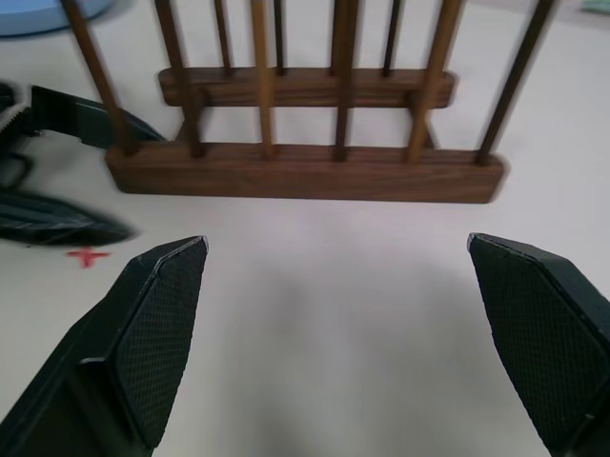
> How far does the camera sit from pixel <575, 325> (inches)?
~2.5 in
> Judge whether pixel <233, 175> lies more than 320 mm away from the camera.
No
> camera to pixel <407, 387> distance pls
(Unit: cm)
~13.1 cm
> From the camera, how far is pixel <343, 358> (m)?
~0.143 m
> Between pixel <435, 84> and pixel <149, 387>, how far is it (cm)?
~15.9 cm
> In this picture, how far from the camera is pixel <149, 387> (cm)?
~6.7 cm
